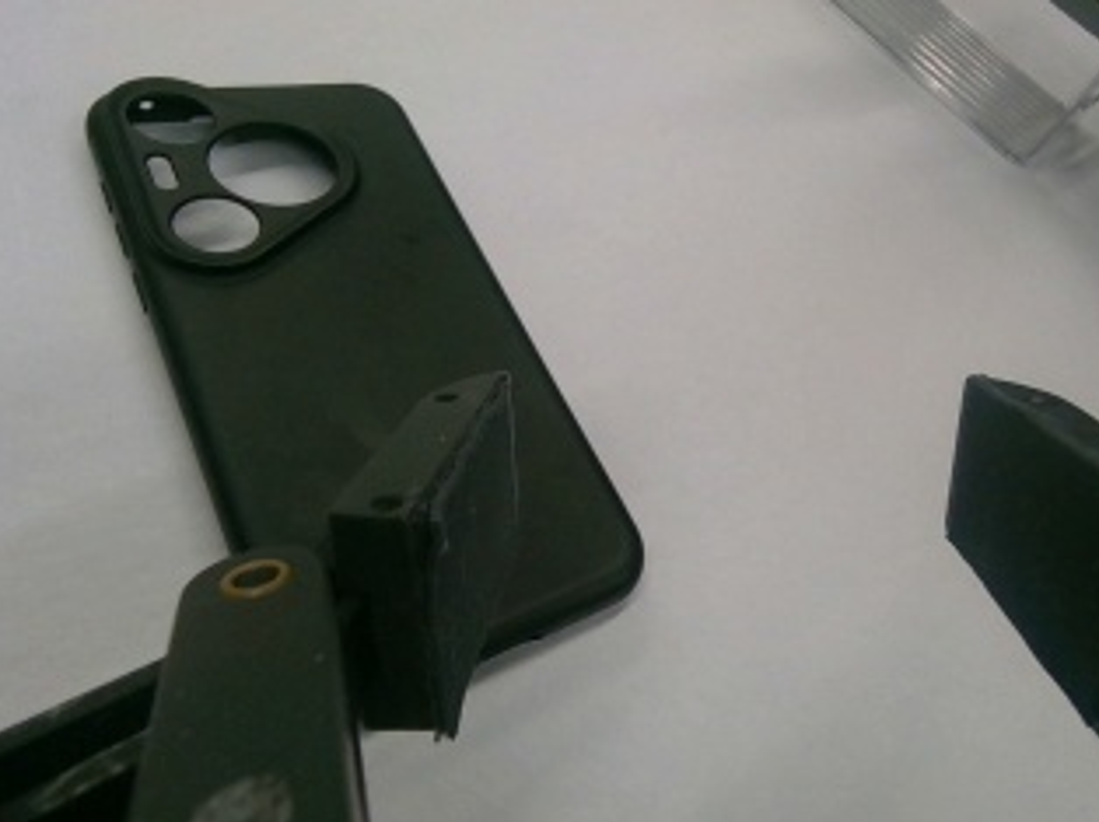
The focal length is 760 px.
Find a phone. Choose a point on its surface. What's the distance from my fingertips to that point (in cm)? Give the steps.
Where the fingertips would meet: at (725, 433), depth ≈ 11.2 cm
Phone: at (327, 302), depth ≈ 17.5 cm
Forward = object depth - fingertip depth = 17.5 - 11.2 = 6.3 cm
Right of the fingertips ≈ -8.6 cm
Down from the fingertips ≈ -2.9 cm
Straight-line distance = √(forward² + right² + down²) = √(6.3² + (-8.6)² + (-2.9)²) = 11.0 cm
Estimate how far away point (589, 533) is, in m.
0.169
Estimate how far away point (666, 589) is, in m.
0.180
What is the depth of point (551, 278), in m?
0.218
